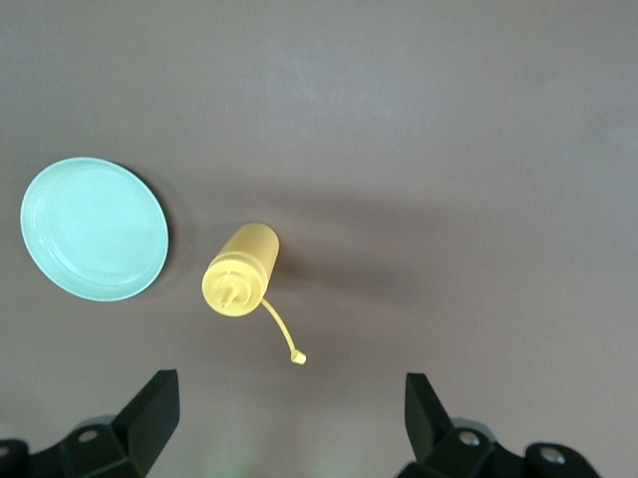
Q: Which side of the fingers is the yellow squeeze bottle located at (x=235, y=281) on, and how far over?
(1) 70 millimeters to the right (2) 70 millimeters to the left
A: 2
Q: How far in the gripper's pointing direction does the yellow squeeze bottle located at (x=235, y=281) lie beyond the fingertips?
(1) 420 millimeters (2) 213 millimeters
A: 2
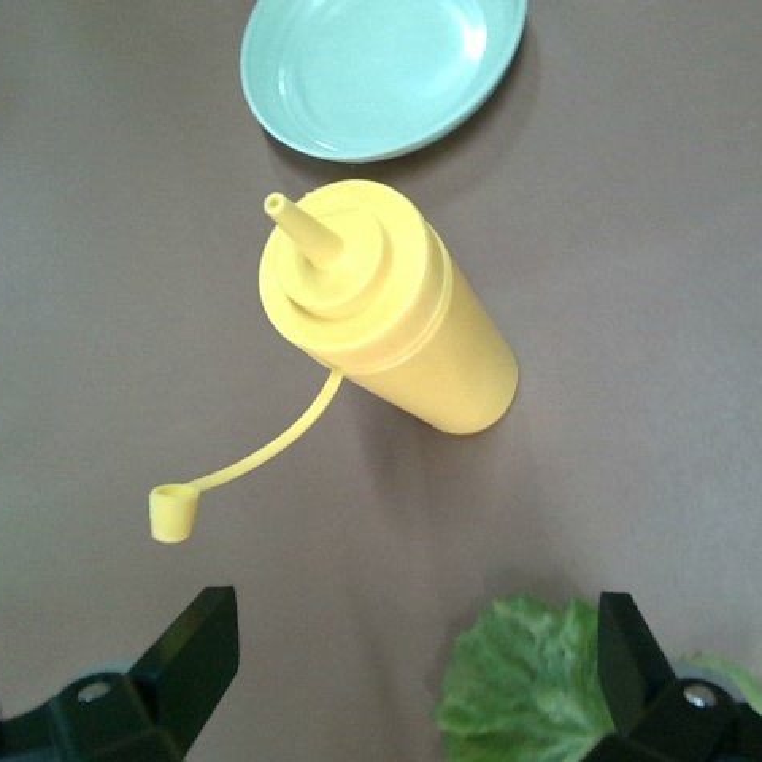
Q: Which side of the fingers is the mint-green plate located at (x=350, y=80) on, and how far over?
(1) 65 millimeters to the left (2) 65 millimeters to the right
A: 1
Q: How far in the gripper's pointing direction does the yellow squeeze bottle located at (x=362, y=286) lie beyond the fingertips?
(1) 33 millimeters (2) 21 millimeters
A: 1
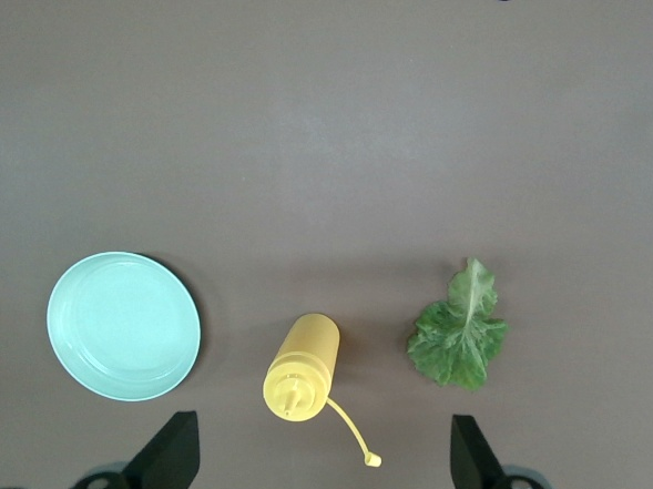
Q: Which side of the fingers is the yellow squeeze bottle located at (x=299, y=376) on, and how far over?
(1) 40 millimeters to the right (2) 40 millimeters to the left
A: 2
Q: How far in the gripper's pointing direction does the leaf located at (x=455, y=343) lie beyond the fingertips?
(1) 217 millimeters (2) 373 millimeters
A: 2
